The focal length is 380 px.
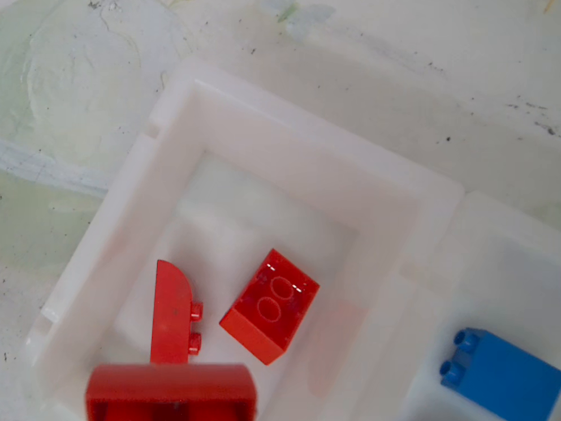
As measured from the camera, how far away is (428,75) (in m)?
0.26

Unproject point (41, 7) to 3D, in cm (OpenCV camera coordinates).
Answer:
(-16.8, -13.6, 24.1)

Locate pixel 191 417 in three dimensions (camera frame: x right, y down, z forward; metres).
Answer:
(-0.016, 0.036, 0.067)

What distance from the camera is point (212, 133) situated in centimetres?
20.4

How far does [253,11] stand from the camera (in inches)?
10.10

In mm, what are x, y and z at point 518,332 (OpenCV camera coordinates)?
(117, 60, 238)

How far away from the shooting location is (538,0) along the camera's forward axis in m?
0.28

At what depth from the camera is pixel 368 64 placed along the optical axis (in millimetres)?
258

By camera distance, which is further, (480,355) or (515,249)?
(480,355)

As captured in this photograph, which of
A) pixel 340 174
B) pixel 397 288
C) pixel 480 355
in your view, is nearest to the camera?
pixel 397 288

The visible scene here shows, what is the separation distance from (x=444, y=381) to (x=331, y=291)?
0.07 metres

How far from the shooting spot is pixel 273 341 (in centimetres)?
18.6

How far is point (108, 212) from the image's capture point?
0.479 ft

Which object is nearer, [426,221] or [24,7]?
[426,221]

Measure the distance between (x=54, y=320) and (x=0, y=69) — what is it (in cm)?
19.5

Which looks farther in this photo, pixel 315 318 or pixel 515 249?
pixel 315 318

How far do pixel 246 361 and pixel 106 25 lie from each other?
0.22m

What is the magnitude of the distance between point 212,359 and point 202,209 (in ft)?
0.27

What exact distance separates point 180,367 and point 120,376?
12 millimetres

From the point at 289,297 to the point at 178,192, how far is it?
0.274ft

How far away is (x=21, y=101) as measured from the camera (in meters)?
0.23

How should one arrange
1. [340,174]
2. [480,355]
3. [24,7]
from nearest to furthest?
[340,174]
[480,355]
[24,7]

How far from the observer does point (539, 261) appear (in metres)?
0.17
